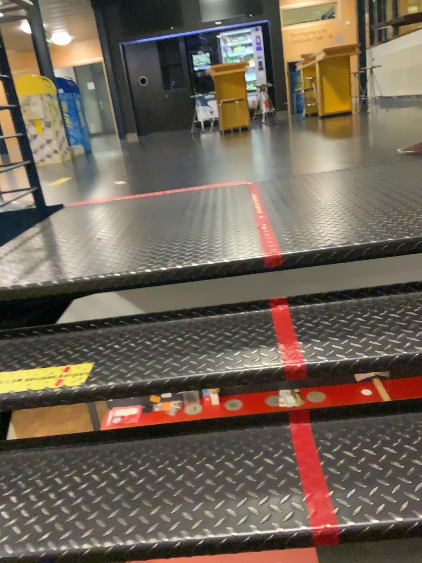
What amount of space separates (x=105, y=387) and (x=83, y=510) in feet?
0.86

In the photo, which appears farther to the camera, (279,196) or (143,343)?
(279,196)

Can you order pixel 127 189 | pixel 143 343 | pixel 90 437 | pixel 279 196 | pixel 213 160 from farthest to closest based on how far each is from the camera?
pixel 213 160 → pixel 127 189 → pixel 279 196 → pixel 143 343 → pixel 90 437

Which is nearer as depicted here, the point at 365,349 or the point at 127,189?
the point at 365,349

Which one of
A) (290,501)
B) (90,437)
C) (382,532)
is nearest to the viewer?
(382,532)

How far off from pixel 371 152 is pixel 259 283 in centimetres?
126

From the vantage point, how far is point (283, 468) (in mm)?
1000

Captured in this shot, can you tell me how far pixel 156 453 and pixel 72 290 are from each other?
0.53m

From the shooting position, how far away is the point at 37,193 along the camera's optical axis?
101 inches

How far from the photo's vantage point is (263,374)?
1096 mm

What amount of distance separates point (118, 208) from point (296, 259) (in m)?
1.13

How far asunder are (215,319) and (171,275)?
0.18 m

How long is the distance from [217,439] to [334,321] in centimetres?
43

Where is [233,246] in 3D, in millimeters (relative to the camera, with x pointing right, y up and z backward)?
(70, 89, -1431)

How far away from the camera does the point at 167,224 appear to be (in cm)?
178

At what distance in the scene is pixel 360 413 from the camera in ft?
3.68

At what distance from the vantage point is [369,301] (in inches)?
52.8

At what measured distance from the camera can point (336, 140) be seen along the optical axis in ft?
11.6

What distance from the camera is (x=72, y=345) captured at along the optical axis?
1.31 meters

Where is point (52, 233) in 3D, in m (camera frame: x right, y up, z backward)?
(-0.63, 0.17, -1.88)

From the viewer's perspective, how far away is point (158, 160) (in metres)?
3.67

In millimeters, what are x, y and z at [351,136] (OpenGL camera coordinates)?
(1087, 1066, -3588)

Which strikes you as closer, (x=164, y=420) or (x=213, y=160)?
(x=164, y=420)
